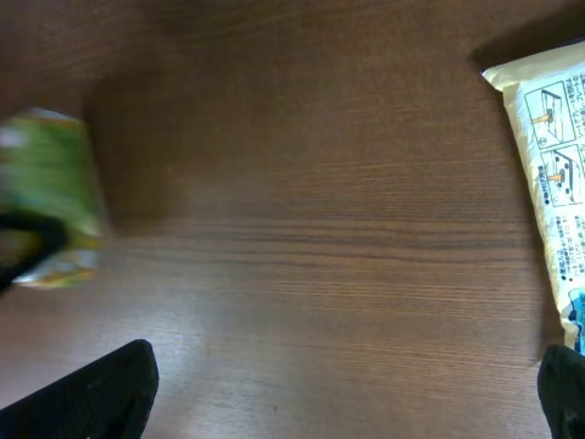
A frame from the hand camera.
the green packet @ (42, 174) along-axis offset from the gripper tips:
0.213 metres.
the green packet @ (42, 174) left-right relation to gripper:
Left.
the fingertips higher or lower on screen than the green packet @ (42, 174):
Lower.
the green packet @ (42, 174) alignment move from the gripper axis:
0.234 metres to the left / 0.023 metres down.
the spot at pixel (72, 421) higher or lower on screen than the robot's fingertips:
Lower.
